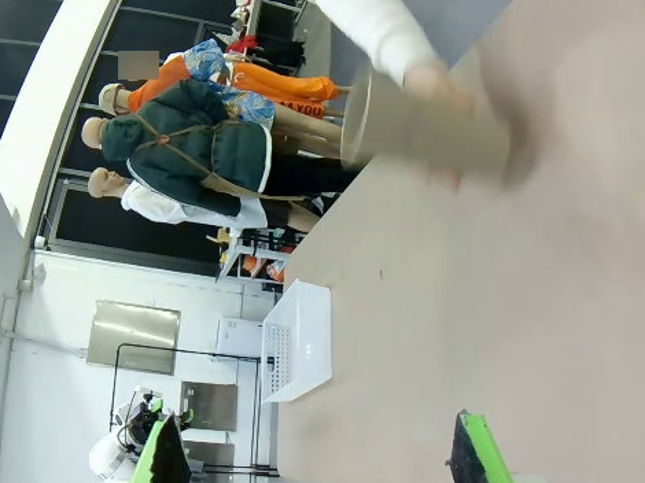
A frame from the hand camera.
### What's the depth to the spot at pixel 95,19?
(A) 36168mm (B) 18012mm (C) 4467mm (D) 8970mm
C

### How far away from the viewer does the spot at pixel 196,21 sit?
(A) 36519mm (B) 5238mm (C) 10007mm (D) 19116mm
B

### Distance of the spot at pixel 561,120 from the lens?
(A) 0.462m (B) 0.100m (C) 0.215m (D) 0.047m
A

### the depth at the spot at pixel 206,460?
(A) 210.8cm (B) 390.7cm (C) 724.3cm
B

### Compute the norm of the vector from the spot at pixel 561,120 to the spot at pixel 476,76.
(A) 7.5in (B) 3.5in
A

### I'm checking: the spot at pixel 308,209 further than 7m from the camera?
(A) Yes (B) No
B

